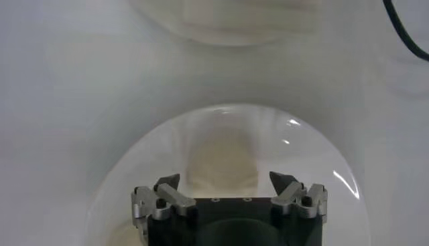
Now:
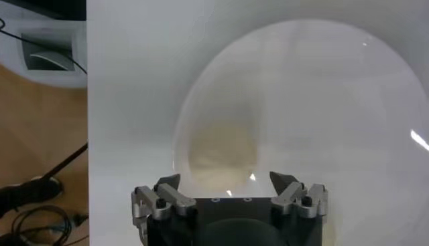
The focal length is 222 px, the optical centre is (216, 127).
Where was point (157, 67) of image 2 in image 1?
[63, 156]
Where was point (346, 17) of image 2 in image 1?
[271, 93]
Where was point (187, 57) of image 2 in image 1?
[99, 143]
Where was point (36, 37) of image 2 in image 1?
out of view
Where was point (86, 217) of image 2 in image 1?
out of view
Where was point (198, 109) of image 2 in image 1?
[111, 204]
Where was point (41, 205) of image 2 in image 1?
out of view
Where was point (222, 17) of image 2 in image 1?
[138, 98]
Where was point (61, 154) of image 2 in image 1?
out of view
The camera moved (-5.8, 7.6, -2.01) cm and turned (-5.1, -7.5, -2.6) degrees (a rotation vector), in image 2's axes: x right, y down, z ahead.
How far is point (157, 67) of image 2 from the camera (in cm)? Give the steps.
Same point in image 1: (63, 156)
Lens distortion: small
Without the rotation = (63, 156) rotated by (5.1, 7.5, 2.6) degrees = (103, 129)
Parallax in y = 129 − 67 = 62 px
Pixels from centre = 129 − 127 = 2 px
Depth = (focal length × move down − pixels from centre × move ahead) / parallax = (222 × 7.6 − 2 × (-2.01)) / 62 = (1687.2 − (-4.02)) / 62 = 1691.22 / 62 = 27.3 cm
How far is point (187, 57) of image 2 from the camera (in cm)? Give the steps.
Same point in image 1: (99, 143)
Lens distortion: small
Without the rotation = (99, 143) rotated by (5.1, 7.5, 2.6) degrees = (134, 118)
Parallax in y = 118 − 57 = 61 px
Pixels from centre = 118 − 127 = -9 px
Depth = (focal length × move down − pixels from centre × move ahead) / parallax = (222 × 7.6 − (-9) × (-2.01)) / 61 = (1687.2 − 18.09) / 61 = 1669.11 / 61 = 27.4 cm
